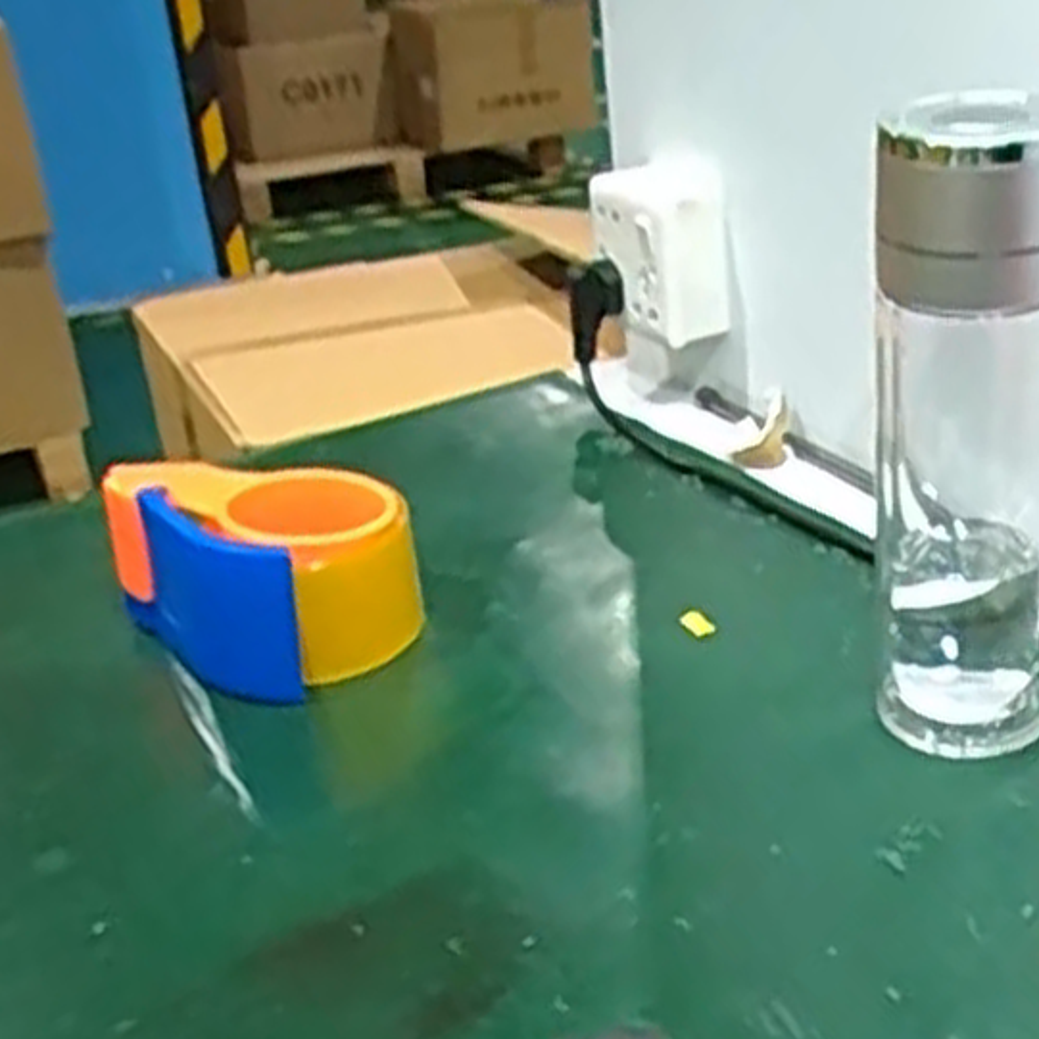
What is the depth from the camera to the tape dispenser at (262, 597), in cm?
69.5
